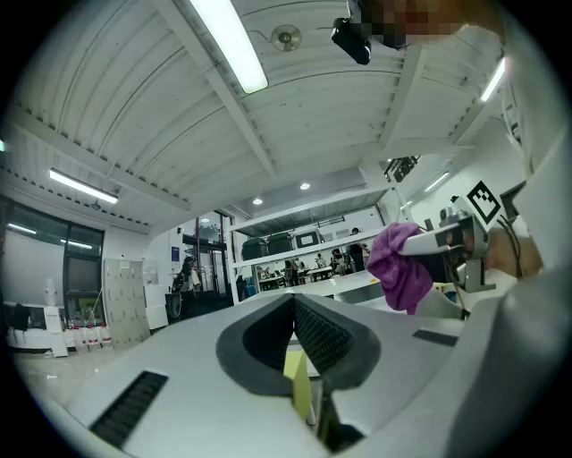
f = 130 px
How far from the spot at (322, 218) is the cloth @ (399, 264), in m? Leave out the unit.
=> 1.76
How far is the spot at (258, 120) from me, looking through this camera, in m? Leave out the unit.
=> 1.30
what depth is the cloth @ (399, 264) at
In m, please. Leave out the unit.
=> 0.16
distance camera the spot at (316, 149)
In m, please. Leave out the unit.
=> 1.93
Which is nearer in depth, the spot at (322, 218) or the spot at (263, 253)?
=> spot at (263, 253)
